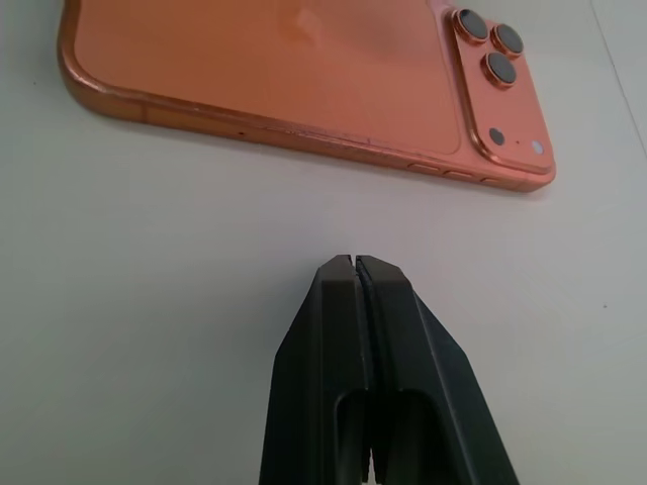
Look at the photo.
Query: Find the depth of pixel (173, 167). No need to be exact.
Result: 0.10 metres
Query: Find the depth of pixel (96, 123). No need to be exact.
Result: 0.09 metres
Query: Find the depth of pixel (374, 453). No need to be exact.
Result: 0.06 metres
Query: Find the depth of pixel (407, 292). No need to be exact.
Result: 0.07 metres
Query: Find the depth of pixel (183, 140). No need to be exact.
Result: 0.10 metres
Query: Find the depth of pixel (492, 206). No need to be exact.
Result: 0.14 metres
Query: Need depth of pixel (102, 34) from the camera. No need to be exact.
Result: 0.09 metres
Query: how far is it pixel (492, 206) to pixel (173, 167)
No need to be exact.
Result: 0.11 metres
